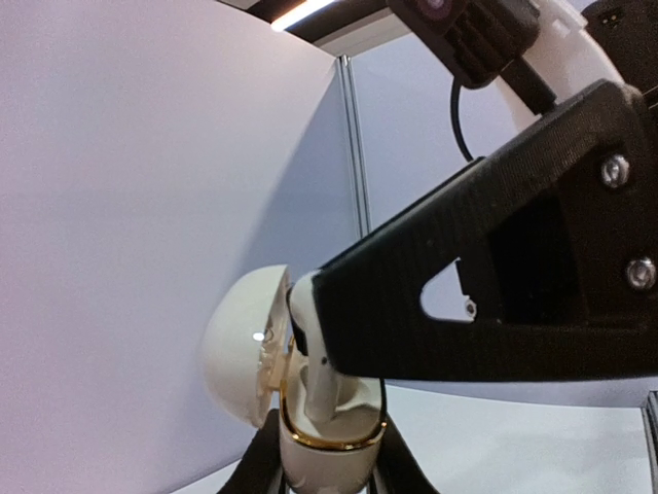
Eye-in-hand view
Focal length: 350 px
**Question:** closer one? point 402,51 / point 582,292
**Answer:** point 582,292

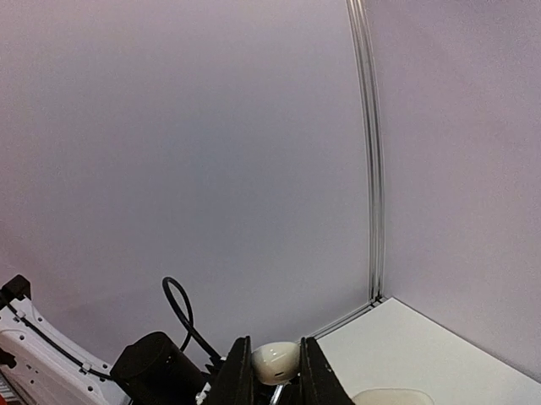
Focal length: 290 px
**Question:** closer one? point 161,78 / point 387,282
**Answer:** point 161,78

